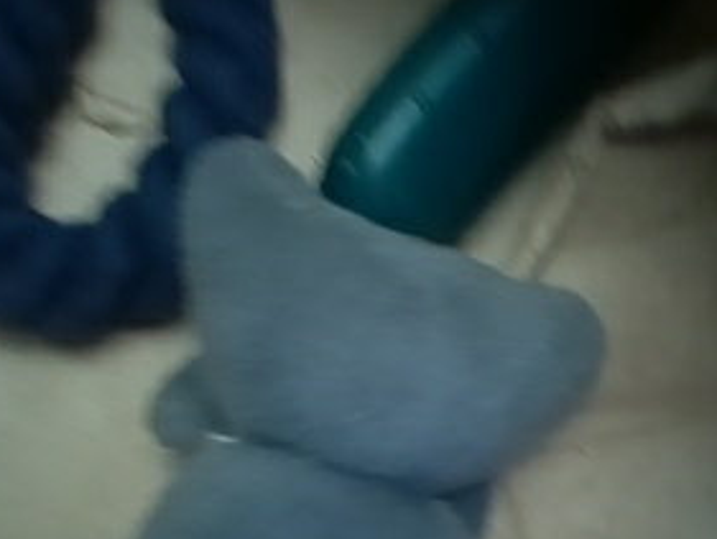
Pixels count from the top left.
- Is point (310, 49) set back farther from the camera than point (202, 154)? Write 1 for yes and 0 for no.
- 1
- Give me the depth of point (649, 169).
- 12.1 centimetres
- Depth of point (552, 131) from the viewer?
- 12.1 centimetres
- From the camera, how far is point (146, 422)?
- 11.9 centimetres
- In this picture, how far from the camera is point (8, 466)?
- 11.7 centimetres
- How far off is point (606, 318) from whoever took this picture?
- 12.1 centimetres
